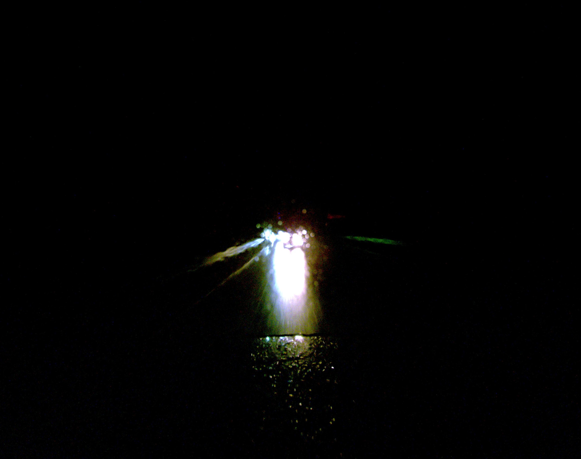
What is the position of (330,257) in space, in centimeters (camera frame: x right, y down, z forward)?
(228, 151, 1196)

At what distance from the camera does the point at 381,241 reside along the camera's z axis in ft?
48.9

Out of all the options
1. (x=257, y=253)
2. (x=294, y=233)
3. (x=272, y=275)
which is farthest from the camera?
(x=294, y=233)

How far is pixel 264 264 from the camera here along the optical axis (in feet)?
33.9

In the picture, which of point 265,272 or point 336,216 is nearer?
point 265,272

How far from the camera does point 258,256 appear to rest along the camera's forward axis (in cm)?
1367

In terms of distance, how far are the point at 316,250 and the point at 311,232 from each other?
2299 inches

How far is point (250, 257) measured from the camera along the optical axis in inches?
502

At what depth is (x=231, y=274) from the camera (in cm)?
786

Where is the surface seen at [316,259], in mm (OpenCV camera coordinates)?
(1414, 1567, 11540)

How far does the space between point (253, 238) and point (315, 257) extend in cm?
3123

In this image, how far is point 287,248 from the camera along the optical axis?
19.4 meters

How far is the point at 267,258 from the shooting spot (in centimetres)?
1258

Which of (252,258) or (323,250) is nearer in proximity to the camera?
(252,258)

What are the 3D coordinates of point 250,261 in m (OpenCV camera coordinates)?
(-2.30, 1.64, 11.38)

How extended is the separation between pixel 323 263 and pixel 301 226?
34.7 feet

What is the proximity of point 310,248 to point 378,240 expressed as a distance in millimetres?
5766

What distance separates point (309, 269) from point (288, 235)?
10921mm

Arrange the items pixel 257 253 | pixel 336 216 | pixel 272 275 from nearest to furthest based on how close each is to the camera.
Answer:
pixel 272 275 < pixel 257 253 < pixel 336 216

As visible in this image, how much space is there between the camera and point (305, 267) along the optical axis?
9.21 m

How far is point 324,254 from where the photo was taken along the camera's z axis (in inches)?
536

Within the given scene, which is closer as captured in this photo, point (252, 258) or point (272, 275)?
point (272, 275)

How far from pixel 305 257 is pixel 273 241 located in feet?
60.1
